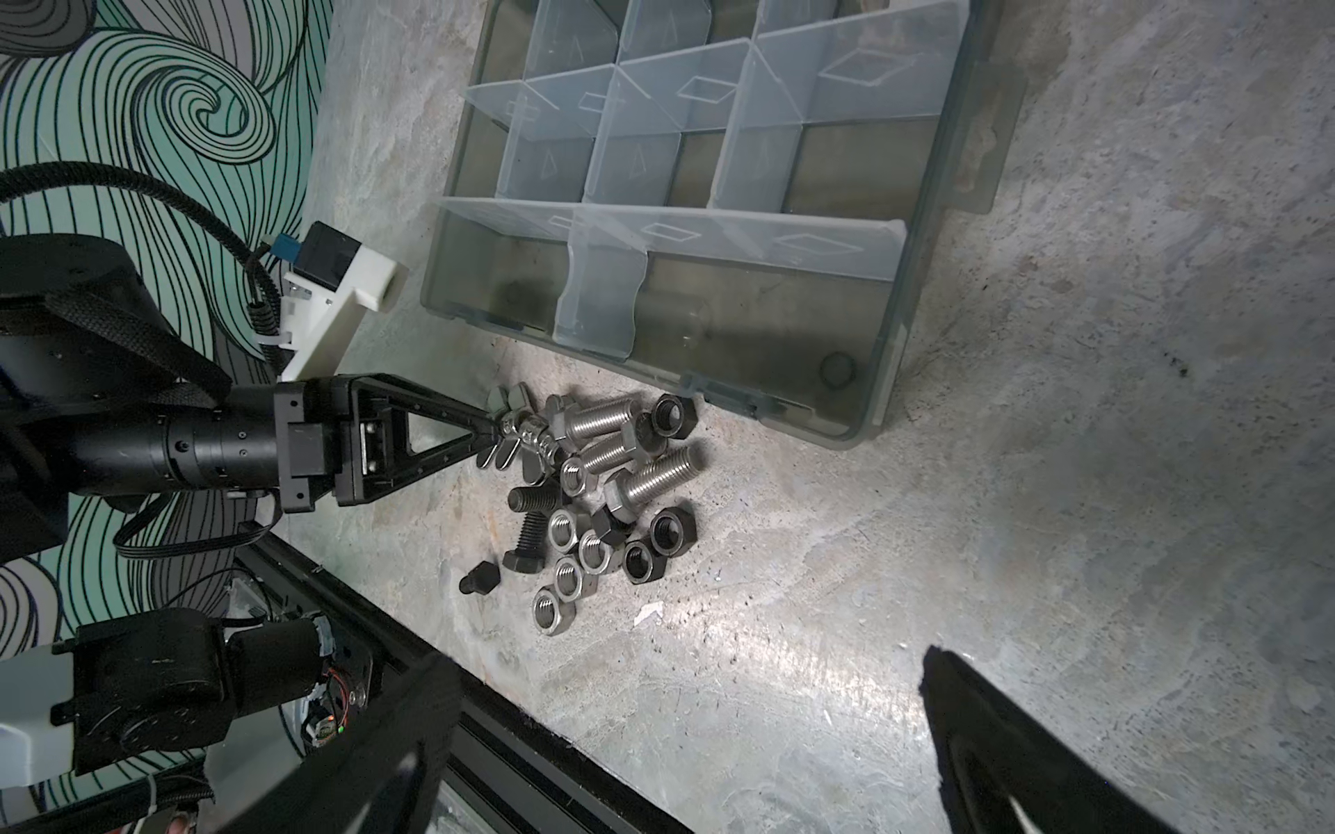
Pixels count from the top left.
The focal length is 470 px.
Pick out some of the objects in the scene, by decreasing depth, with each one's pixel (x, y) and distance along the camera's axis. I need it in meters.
1. black bolt: [484, 577], 0.309 m
2. black bolt: [528, 556], 0.281 m
3. black bolt: [546, 497], 0.277 m
4. black hex nut: [673, 417], 0.248 m
5. black hex nut: [642, 564], 0.248 m
6. black hex nut: [672, 530], 0.242 m
7. black hex nut: [610, 531], 0.241 m
8. silver metal bolt: [625, 494], 0.239 m
9. clear plastic compartment box: [740, 204], 0.194 m

